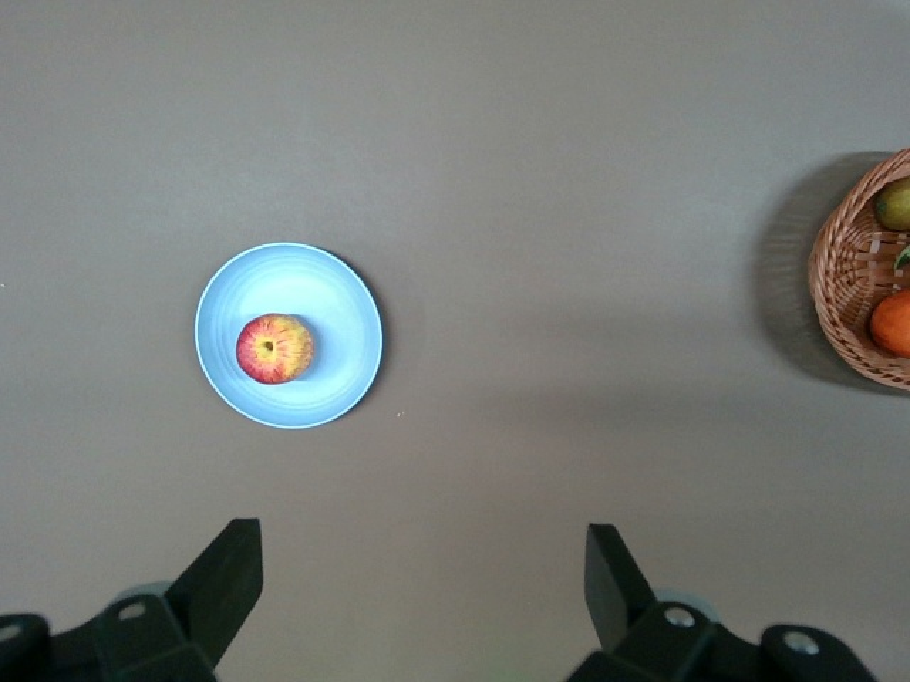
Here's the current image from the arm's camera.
Imagine looking back at the camera from the far side of the scene. Would the orange near (889, 326) be on your left or right compared to the apple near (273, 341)? Return JSON.
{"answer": "left"}
If the wicker basket near (850, 263) were dragged vertically to the bottom of the photo, would the bottom-left quarter contain it? Return JSON.
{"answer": "no"}
Imagine arms parked at each side of the frame. Which arm, right or left, would need to stretch less to reach the apple? Return JSON.
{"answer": "left"}
If the robot shifts sideways to the camera's left, does it go toward or away from the blue plate near (299, 280)? Return JSON.
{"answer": "toward"}
